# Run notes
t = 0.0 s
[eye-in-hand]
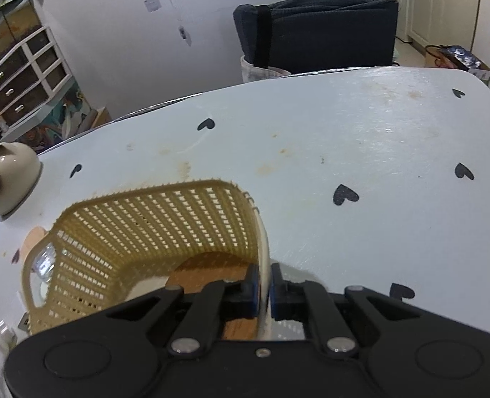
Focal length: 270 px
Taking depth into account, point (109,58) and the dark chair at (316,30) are 33.6 inches apart.
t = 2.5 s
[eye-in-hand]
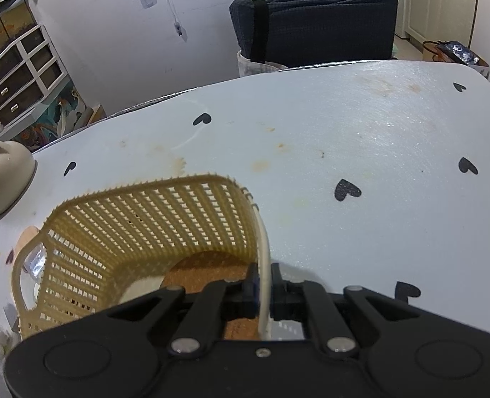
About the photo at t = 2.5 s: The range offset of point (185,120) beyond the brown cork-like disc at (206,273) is 6.7 inches.
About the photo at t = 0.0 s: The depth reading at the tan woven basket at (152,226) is 7.8 inches.
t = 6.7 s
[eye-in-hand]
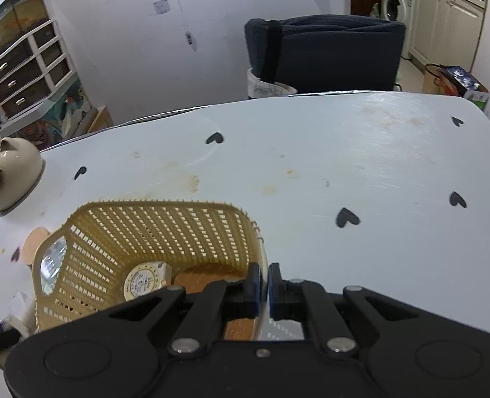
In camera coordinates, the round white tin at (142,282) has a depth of 8.3 inches.
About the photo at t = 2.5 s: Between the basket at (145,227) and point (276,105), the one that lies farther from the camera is point (276,105).
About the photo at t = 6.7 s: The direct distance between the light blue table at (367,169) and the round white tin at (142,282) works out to 11.3 inches.
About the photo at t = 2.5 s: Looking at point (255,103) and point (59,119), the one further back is point (59,119).
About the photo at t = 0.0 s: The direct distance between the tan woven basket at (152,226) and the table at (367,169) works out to 8.8 inches.
